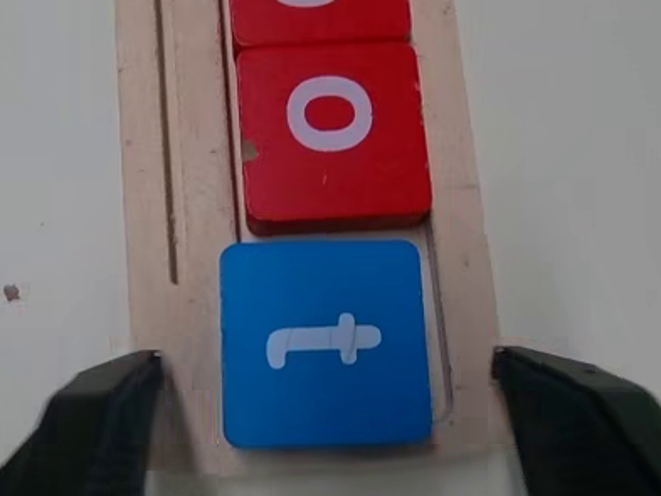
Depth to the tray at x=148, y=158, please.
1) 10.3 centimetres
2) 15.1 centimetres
1) 10.3 centimetres
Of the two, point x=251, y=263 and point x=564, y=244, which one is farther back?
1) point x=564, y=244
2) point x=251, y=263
1) point x=564, y=244
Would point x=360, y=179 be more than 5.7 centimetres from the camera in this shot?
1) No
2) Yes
2) Yes
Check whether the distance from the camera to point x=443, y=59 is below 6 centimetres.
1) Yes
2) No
2) No
